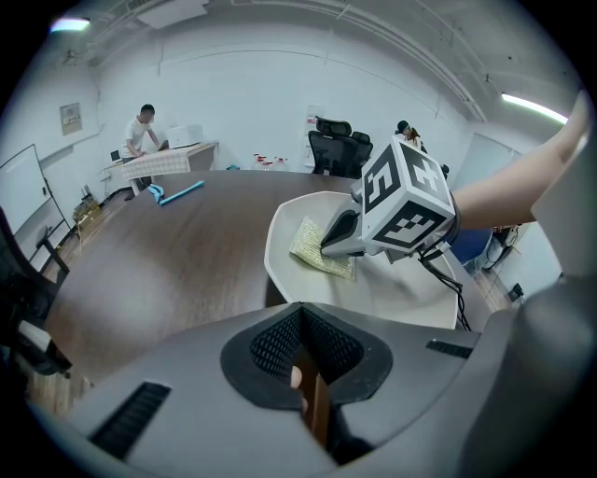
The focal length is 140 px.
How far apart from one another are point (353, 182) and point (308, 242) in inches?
22.95

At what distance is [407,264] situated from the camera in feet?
0.869

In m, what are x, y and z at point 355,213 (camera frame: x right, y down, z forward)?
(0.079, -0.032, 0.197)

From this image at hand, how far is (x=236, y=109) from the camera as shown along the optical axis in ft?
5.537

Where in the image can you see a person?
(143, 132)

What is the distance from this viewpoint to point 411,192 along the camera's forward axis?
0.079 meters

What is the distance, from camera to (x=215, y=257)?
248 mm

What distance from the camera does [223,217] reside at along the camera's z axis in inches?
13.24

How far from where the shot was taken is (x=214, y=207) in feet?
1.195

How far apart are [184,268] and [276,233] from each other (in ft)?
0.640

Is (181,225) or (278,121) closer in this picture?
(181,225)

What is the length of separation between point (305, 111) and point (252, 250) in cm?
255.2

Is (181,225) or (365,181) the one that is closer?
(365,181)

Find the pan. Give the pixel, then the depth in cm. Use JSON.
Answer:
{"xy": [392, 290], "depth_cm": 23.4}

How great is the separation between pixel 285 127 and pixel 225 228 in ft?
7.877

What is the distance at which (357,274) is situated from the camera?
0.256 meters

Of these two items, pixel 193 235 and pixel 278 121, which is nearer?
pixel 193 235

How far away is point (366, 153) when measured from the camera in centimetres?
222.9

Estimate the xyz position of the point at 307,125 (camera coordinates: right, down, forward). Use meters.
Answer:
(0.096, -1.756, 1.919)
